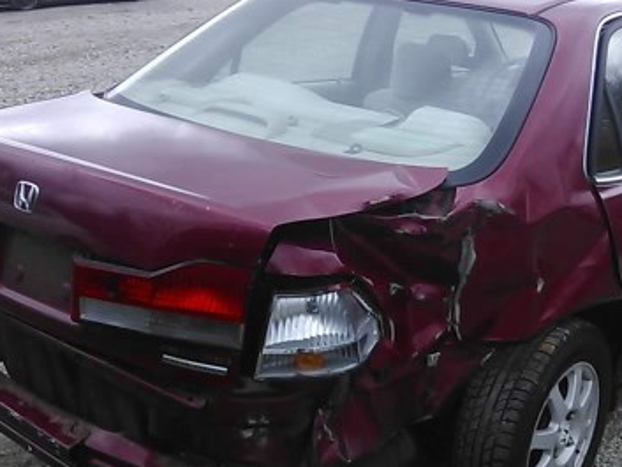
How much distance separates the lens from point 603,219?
2.56m

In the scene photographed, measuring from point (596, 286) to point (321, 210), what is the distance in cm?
108

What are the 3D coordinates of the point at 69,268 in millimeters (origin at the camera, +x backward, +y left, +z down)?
(-2172, 597, 90)

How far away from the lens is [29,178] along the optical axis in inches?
86.8

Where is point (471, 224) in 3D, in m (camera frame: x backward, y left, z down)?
(-2.15, -0.41, -0.02)

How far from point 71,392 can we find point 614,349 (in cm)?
185

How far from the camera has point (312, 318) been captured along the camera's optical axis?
196cm

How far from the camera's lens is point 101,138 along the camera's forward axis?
242 centimetres

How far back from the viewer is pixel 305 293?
1947 mm

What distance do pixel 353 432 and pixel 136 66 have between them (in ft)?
33.6

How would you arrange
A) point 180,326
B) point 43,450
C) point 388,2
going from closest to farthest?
point 180,326, point 43,450, point 388,2

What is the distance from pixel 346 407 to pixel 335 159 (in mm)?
671

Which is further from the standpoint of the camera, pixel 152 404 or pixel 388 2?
pixel 388 2

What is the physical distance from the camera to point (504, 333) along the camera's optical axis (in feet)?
7.60

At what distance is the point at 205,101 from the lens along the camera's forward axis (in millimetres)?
2883

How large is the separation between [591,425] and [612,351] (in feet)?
1.09

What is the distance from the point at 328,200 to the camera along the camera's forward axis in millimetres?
1996

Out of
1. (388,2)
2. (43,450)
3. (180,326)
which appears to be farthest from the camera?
(388,2)

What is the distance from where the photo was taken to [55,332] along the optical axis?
2.25 metres

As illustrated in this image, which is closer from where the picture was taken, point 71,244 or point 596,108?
point 71,244

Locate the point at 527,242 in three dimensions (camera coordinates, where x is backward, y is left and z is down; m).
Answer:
(-2.30, -0.60, 0.02)

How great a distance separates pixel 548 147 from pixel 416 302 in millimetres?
689
